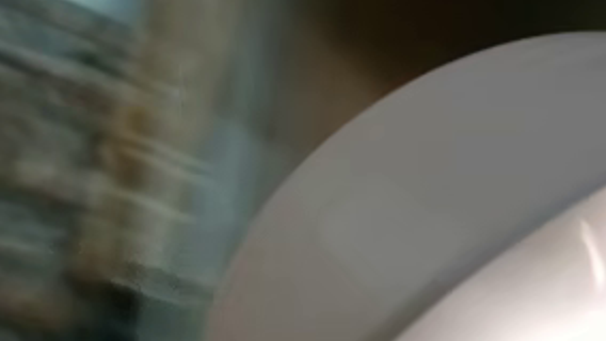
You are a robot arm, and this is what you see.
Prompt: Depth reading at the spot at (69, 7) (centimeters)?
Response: 27.9

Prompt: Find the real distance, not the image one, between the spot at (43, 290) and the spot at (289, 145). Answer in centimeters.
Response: 12.2

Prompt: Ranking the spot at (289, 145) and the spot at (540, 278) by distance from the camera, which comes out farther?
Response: spot at (289, 145)

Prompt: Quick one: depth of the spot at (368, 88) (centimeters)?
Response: 27.3

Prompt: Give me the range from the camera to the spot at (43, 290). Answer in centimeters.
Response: 28.3

